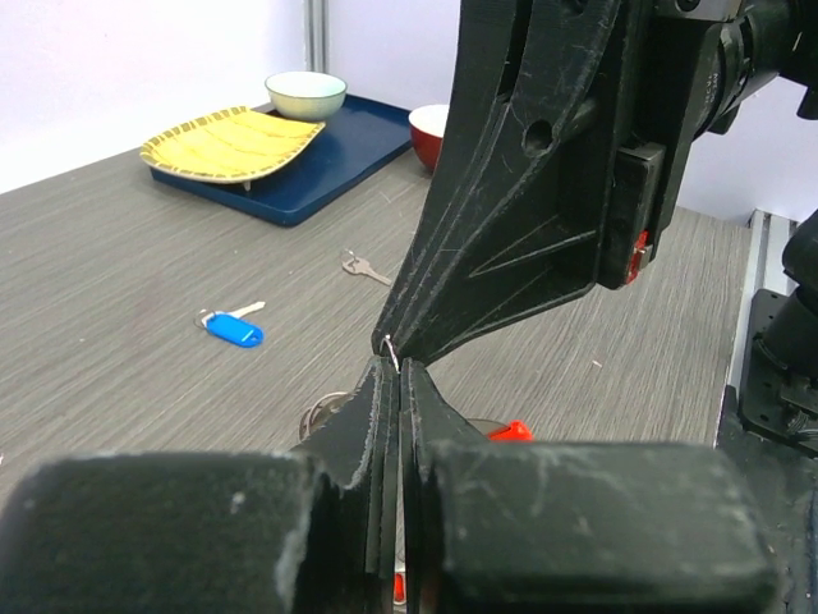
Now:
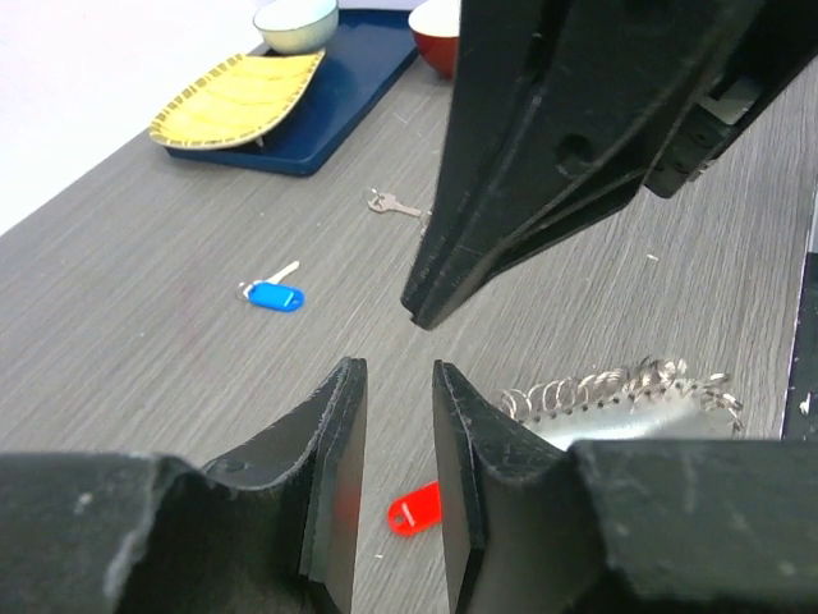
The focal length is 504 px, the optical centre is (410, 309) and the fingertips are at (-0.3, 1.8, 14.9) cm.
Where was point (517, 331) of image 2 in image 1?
[467, 407]
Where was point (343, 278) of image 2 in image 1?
[306, 326]
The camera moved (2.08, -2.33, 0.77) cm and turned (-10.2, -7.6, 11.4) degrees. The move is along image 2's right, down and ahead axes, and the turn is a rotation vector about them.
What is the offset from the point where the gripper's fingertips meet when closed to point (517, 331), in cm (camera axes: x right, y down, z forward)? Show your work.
In image 1: (467, 407)
Lens distortion: small
Corrected for the turn = (467, 407) rotated by (10.2, 7.6, -11.4) degrees = (544, 298)
Shift in y = 298 − 331 = -33 px
Pixels from centre = 298 − 309 = -11 px
Depth = (focal length × move down − pixels from centre × move ahead) ÷ shift = (504 × (-2.33) − (-11) × 0.77) ÷ (-33) = (-1174.32 − (-8.47)) ÷ (-33) = -1165.85 ÷ (-33) = 35.3 cm
Right of the camera = (x − centre x) × depth ÷ focal length = (517 − 410) × 35.3 ÷ 504 = 7.5 cm
Down from the camera = (y − centre y) × depth ÷ focal length = (331 − 309) × 35.3 ÷ 504 = 1.5 cm
From the fingertips = (right, down, depth) − fingertips = (7.5, 1.5, 35.3) − (-0.3, 1.8, 14.9) = (7.8, -0.3, 20.4) cm
Between the fingers? no
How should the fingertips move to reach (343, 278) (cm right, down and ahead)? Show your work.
In image 1: (306, 326)
Lens distortion: small
Corrected for the turn = (306, 326) rotated by (10.2, 7.6, -11.4) degrees = (370, 250)
Shift in y = 250 − 278 = -28 px
Pixels from centre = 250 − 309 = -59 px
Depth = (focal length × move down − pixels from centre × move ahead) ÷ shift = (504 × (-2.33) − (-59) × 0.77) ÷ (-28) = (-1174.32 − (-45.43)) ÷ (-28) = -1128.89 ÷ (-28) = 40.3 cm
Right of the camera = (x − centre x) × depth ÷ focal length = (343 − 410) × 40.3 ÷ 504 = -5.4 cm
Down from the camera = (y − centre y) × depth ÷ focal length = (278 − 309) × 40.3 ÷ 504 = -2.5 cm
From the fingertips = (right, down, depth) − fingertips = (-5.4, -2.5, 40.3) − (-0.3, 1.8, 14.9) = (-5.1, -4.3, 25.4) cm
Between the fingers? no
